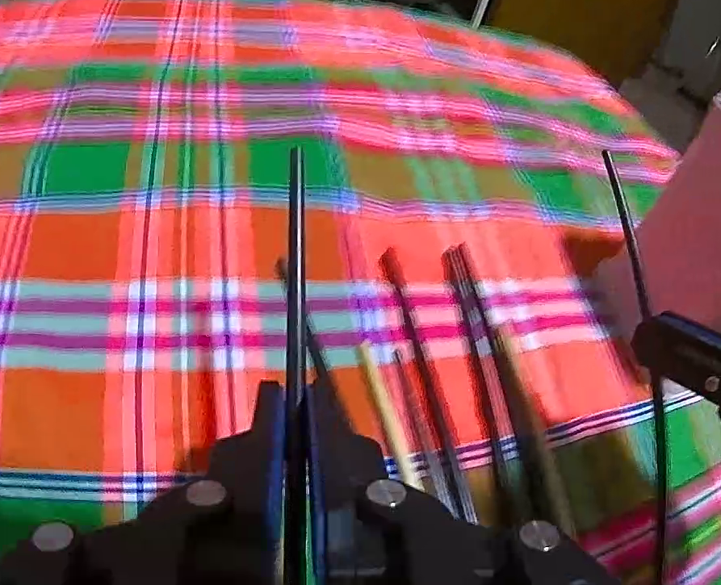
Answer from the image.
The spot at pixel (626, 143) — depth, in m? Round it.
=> 0.41
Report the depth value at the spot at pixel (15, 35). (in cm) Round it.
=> 30
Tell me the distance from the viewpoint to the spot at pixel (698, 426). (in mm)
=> 242
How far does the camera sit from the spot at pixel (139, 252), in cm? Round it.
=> 21
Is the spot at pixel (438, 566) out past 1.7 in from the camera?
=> Yes.
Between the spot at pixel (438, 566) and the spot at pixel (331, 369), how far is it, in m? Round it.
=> 0.14
